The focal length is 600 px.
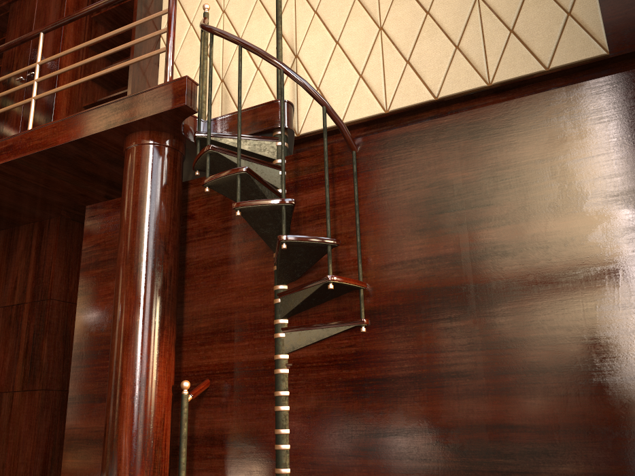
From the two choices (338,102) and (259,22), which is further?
(259,22)

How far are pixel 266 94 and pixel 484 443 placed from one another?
104 inches

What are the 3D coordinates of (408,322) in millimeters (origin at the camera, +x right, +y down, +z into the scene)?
(395, 367, 2617)

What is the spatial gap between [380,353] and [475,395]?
44 centimetres

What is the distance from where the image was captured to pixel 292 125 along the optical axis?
319cm

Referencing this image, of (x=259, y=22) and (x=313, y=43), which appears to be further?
(x=259, y=22)

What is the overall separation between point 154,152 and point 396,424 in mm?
1790

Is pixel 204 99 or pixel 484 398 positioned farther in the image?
pixel 204 99

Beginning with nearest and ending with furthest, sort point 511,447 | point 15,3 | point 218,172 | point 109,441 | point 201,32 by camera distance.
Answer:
1. point 511,447
2. point 109,441
3. point 218,172
4. point 201,32
5. point 15,3

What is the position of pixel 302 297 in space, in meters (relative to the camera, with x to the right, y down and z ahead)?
(-0.07, 0.27, 2.75)

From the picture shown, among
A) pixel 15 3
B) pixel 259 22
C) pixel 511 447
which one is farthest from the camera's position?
pixel 15 3

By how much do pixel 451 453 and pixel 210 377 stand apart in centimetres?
124

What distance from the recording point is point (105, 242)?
11.8ft

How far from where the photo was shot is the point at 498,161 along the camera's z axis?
2616 mm

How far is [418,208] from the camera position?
2729 millimetres

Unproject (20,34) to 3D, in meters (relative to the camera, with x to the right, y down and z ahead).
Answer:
(-2.40, -1.64, 4.83)

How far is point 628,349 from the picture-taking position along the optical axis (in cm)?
221

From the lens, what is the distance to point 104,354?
3.38m

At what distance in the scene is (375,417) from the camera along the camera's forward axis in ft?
8.46

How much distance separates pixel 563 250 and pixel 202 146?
1.84 meters

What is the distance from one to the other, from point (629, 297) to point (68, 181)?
3.14 metres

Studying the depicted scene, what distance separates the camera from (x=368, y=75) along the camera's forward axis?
12.2ft

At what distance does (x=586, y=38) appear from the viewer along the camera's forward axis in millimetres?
3145
